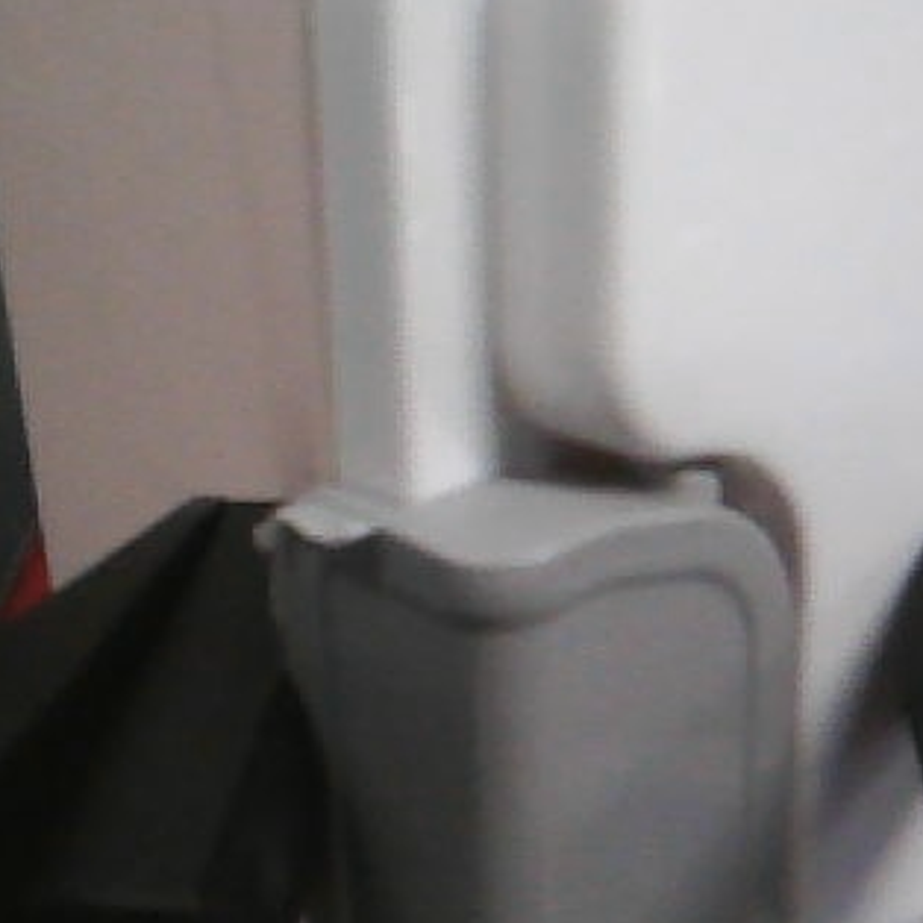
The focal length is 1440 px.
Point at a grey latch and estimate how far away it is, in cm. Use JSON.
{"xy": [536, 748], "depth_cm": 8.5}
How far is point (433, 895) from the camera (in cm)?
9.2
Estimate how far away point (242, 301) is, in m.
0.10
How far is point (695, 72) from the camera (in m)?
0.08
